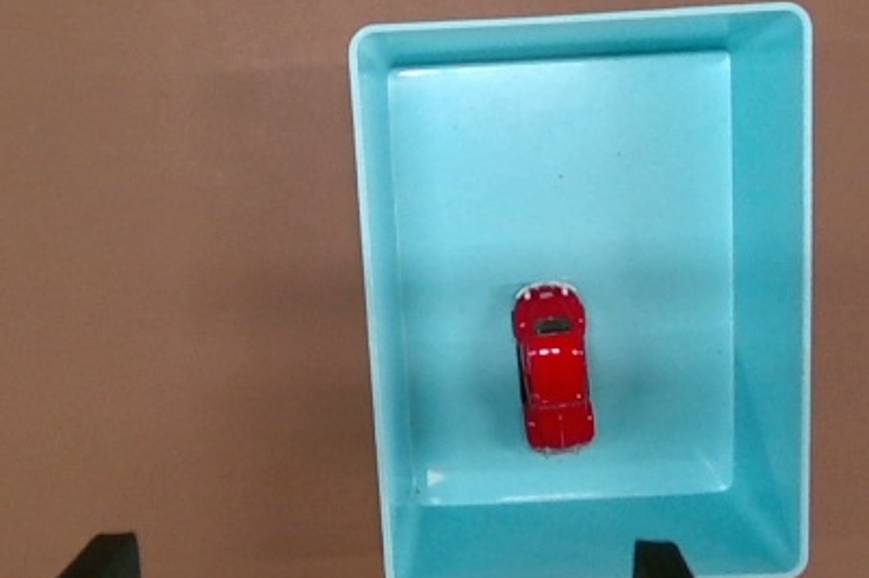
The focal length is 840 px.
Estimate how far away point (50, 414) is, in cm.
56.4
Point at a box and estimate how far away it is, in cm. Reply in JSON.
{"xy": [772, 273], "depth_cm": 49.7}
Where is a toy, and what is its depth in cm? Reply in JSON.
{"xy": [555, 366], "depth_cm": 51.7}
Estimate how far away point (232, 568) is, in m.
0.579
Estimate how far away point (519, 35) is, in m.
0.476
